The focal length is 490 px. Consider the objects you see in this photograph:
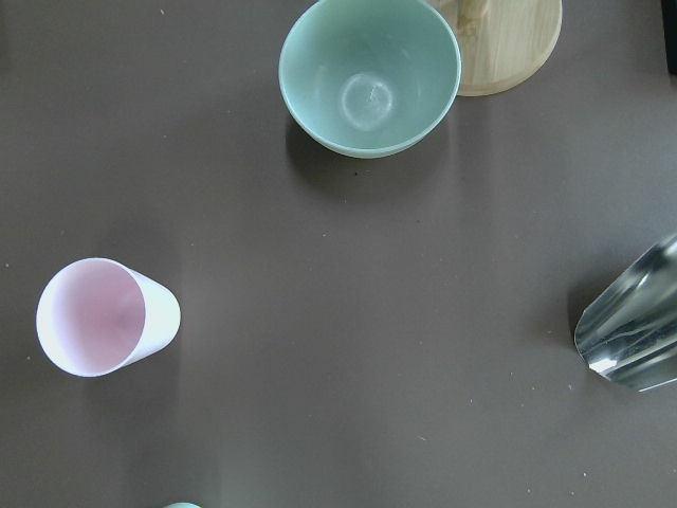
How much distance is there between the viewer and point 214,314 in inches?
15.67

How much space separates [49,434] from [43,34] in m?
0.355

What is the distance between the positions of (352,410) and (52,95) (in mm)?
381

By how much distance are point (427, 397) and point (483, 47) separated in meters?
0.289

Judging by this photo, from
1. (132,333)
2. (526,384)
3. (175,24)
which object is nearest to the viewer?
(526,384)

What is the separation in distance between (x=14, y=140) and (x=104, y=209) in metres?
0.110

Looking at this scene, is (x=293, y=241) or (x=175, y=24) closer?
(x=293, y=241)

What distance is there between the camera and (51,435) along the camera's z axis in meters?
0.391

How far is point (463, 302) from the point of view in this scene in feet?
1.270

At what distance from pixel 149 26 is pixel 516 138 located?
0.340 m

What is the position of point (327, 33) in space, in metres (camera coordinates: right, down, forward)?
(-0.010, -0.174, 0.388)

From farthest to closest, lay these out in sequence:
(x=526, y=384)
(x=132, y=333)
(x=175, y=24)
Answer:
(x=175, y=24) → (x=132, y=333) → (x=526, y=384)

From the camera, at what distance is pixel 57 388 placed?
39.7 centimetres

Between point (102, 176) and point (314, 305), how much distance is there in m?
0.217

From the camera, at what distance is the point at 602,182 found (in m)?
0.395

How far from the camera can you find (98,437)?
38.8 centimetres

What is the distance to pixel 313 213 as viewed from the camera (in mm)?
406

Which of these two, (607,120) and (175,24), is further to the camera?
(175,24)

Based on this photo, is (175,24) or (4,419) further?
(175,24)

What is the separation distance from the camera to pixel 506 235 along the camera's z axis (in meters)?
0.393

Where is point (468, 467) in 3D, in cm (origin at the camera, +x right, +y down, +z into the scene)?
(9.6, 16.2, 36.8)

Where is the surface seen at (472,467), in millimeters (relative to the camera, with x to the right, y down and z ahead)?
(100, 161, 367)

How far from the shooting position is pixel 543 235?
39.1cm
